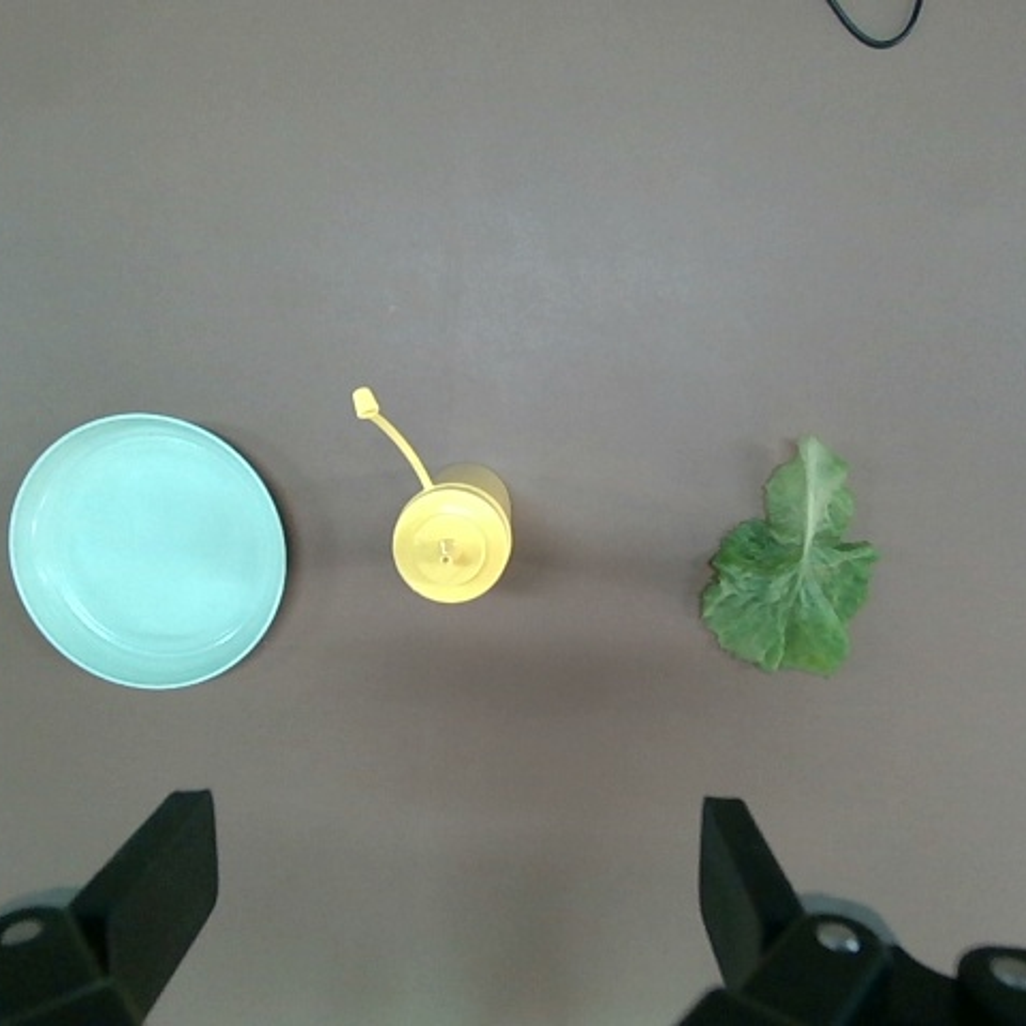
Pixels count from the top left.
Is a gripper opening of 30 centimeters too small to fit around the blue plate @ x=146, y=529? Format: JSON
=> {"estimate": false}
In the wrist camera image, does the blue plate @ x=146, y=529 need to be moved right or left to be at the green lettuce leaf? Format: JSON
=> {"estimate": "right"}
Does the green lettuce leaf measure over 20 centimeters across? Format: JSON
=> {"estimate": false}
